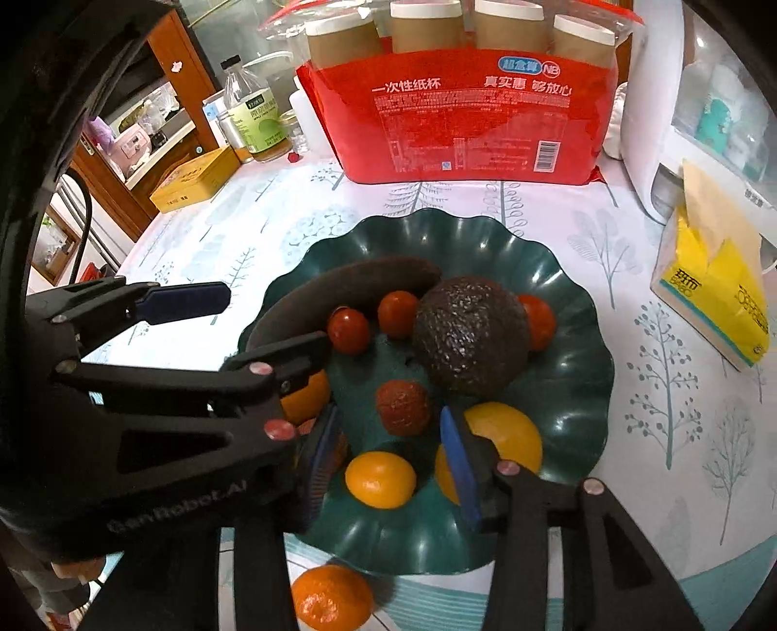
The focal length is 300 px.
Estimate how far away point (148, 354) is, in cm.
24.9
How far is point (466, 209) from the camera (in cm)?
24.7
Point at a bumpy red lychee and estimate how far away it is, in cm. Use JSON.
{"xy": [403, 408], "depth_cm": 14.4}
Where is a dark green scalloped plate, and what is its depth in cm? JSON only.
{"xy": [577, 388], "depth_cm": 14.3}
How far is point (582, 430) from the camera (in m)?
0.130
